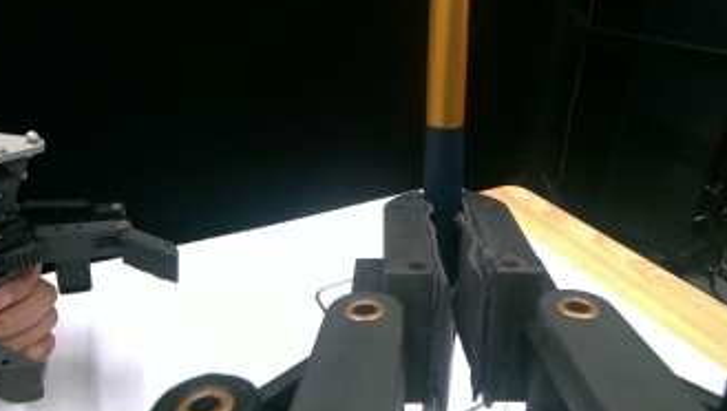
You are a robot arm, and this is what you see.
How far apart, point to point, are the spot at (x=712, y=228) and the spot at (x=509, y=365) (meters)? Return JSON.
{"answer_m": 1.777}
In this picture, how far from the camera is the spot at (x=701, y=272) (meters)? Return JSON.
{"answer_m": 1.495}
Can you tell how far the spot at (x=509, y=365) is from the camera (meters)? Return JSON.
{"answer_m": 0.076}
